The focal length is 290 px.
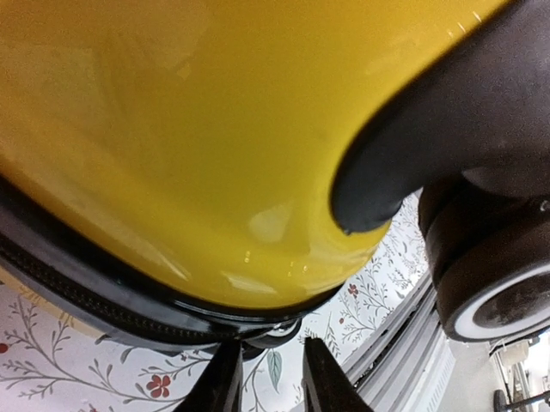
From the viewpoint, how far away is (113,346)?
143mm

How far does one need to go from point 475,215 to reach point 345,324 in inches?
9.93

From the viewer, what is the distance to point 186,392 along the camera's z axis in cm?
15.4

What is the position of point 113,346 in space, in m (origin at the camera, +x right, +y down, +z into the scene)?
(-0.095, 0.086, 0.143)

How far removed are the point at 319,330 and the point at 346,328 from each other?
0.044 metres

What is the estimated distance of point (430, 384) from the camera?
32.2 centimetres

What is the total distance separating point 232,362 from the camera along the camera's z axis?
0.247 ft

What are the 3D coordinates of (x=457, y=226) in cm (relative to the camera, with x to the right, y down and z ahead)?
(5.1, 0.7, 6.9)

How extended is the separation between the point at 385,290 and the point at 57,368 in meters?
0.374

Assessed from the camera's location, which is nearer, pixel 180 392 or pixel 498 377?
pixel 180 392

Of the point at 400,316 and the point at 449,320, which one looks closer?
the point at 449,320

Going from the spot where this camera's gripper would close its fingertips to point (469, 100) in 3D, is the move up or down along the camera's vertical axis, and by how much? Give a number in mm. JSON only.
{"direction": "up", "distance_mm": 65}

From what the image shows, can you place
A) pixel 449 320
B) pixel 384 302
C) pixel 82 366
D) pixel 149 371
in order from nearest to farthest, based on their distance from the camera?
pixel 449 320 < pixel 82 366 < pixel 149 371 < pixel 384 302

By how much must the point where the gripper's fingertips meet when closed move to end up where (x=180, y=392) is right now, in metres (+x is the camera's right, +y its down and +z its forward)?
(-0.058, 0.068, 0.058)

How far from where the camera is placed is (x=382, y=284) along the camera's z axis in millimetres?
371

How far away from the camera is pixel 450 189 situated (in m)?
0.075

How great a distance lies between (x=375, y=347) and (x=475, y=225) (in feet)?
0.956

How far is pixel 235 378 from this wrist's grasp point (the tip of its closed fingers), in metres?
0.022

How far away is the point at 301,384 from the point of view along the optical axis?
0.689 ft

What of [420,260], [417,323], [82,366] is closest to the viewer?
[82,366]

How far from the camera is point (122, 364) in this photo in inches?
5.50

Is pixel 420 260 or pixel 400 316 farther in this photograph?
pixel 420 260

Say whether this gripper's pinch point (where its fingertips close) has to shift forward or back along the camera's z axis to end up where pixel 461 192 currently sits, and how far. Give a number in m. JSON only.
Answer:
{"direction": "back", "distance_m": 0.023}

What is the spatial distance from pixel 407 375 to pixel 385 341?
0.209 feet

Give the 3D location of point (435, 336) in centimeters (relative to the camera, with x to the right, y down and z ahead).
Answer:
(27.0, 22.4, 40.0)

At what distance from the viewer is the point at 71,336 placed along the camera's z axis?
12.9cm
